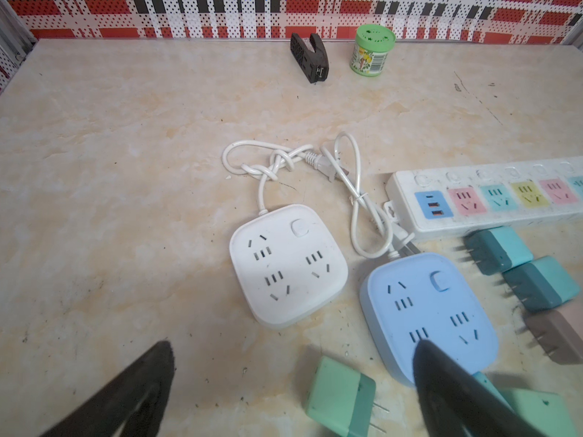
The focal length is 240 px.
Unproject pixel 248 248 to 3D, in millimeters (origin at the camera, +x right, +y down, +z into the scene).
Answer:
(-41, 26, 233)

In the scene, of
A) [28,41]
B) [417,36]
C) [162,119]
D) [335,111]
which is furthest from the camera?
[417,36]

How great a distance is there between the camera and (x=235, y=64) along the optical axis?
43.3 cm

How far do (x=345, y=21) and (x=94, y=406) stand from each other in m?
0.67

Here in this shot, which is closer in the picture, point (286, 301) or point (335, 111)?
point (286, 301)

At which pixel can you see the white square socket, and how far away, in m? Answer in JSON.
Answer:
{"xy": [288, 265], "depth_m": 0.228}

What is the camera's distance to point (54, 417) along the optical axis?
0.623 feet

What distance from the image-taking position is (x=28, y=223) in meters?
0.26

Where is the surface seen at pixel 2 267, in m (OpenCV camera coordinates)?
(-0.281, 0.044, 0.240)

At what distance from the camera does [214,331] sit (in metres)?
0.23

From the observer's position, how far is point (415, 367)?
9.3 cm

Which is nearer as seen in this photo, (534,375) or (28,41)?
(534,375)

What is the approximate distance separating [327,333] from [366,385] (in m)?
0.05

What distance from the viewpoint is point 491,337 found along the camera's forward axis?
0.688 feet

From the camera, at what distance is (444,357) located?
8.3 cm

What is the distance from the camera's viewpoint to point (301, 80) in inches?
16.67

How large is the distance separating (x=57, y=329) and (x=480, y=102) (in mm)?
644

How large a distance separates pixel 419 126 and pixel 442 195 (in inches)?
6.15
